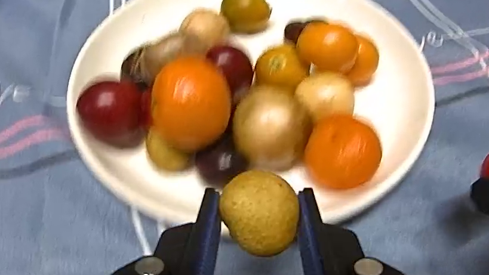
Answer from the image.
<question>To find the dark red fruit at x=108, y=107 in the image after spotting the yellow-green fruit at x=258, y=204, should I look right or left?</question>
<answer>left</answer>
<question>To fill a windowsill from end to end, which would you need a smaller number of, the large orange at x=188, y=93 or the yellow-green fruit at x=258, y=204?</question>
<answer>the large orange</answer>
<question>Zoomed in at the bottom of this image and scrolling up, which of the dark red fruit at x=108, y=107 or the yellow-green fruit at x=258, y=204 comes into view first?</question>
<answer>the yellow-green fruit</answer>
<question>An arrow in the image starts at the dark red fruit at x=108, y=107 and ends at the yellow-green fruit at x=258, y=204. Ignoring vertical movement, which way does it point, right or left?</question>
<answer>right</answer>
